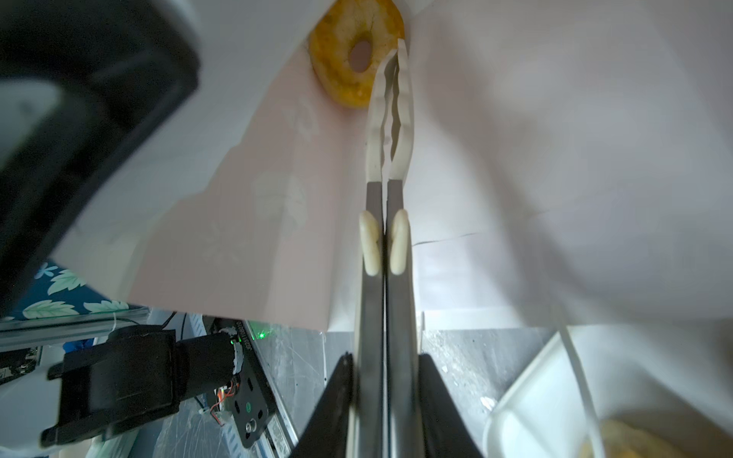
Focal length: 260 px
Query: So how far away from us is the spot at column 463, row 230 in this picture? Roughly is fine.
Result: About 20cm
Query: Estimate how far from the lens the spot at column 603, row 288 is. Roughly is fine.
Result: About 15cm
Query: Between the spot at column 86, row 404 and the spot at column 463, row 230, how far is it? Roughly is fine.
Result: About 35cm
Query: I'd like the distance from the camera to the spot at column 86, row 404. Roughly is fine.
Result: About 22cm
